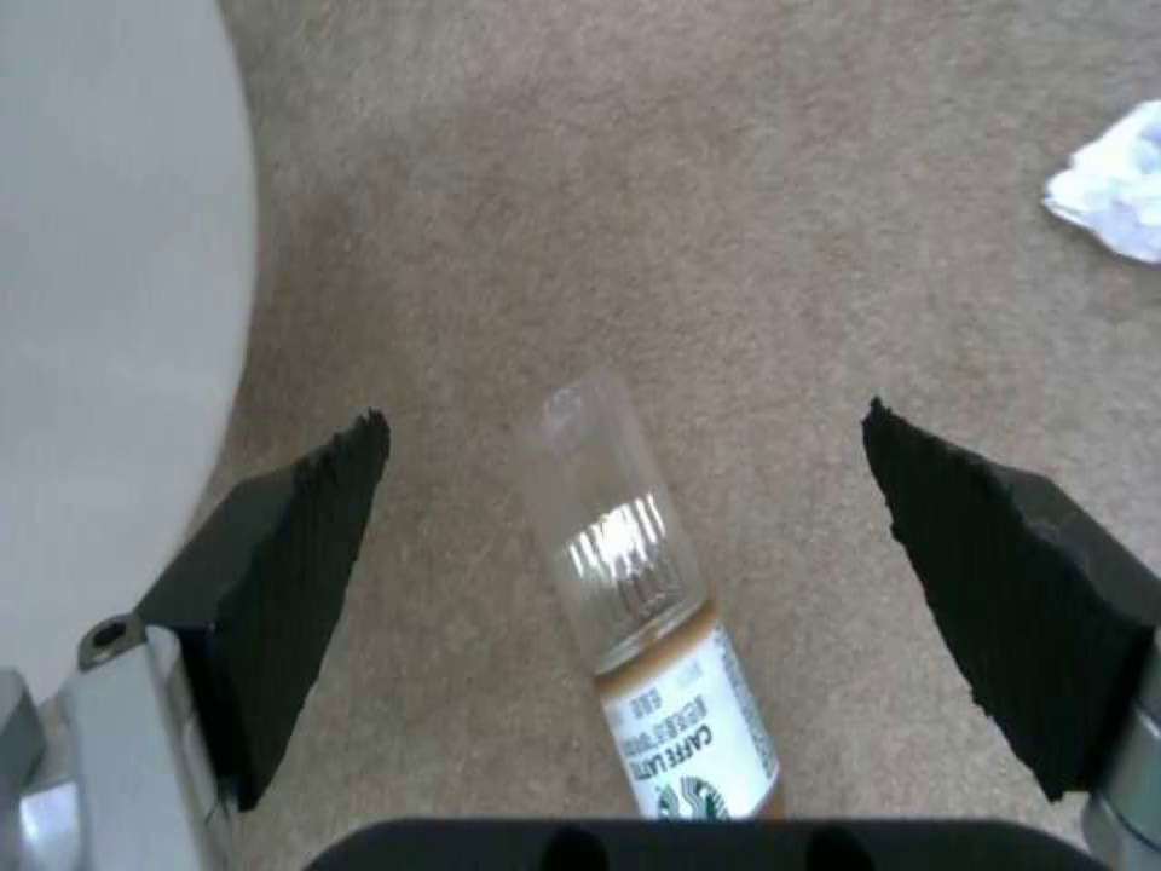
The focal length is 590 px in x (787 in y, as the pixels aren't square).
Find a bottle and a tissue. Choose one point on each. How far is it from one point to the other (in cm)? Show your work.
Bottle: pixel (695, 751), depth ~ 19.5 cm
Tissue: pixel (1107, 191), depth ~ 24.2 cm
Difference across the image ~ 23.8 cm
Depth difference = 24.2 - 19.5 = 4.7 cm
Total distance = sqrt(difference across the image**2 + depth difference**2) = sqrt(23.8**2 + 4.7**2) = 24.3 cm
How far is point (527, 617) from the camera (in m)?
0.25
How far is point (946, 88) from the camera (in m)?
0.27
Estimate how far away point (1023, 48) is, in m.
0.27
